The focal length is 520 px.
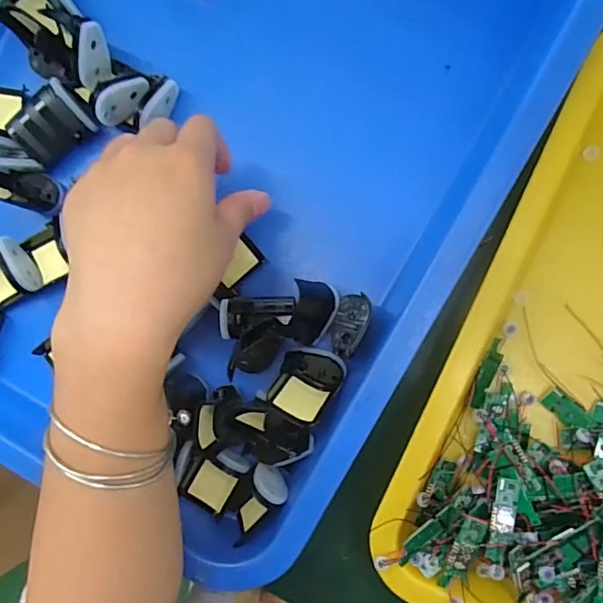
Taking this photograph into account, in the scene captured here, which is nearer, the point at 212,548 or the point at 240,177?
the point at 212,548

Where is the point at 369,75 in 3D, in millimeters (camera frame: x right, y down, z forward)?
(41, -137, 332)

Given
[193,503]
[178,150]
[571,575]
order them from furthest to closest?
[193,503] → [571,575] → [178,150]

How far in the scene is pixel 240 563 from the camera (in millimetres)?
274

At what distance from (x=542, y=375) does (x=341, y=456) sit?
124 mm

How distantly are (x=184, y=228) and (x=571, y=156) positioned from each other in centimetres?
19.8

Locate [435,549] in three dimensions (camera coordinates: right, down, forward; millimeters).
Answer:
(73, 135, 270)

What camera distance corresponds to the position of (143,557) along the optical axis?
0.252 m

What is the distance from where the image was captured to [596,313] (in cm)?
28.9

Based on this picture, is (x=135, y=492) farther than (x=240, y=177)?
No

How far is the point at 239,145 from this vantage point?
0.332 m

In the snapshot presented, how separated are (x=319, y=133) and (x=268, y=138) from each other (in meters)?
0.032

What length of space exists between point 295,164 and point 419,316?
0.127m

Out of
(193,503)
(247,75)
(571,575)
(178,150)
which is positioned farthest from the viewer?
(247,75)

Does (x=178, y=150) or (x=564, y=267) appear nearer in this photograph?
(x=178, y=150)

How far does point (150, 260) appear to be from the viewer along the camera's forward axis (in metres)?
0.206

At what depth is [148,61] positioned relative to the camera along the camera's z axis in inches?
13.08

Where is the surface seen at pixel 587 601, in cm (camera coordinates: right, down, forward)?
(14.8, 15.5, 25.4)

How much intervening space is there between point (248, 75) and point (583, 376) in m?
0.269

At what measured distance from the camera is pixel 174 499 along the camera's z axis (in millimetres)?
258

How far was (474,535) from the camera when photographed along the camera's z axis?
265 mm

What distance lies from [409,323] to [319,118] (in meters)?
0.148

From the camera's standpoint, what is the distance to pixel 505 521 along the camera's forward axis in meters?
0.266
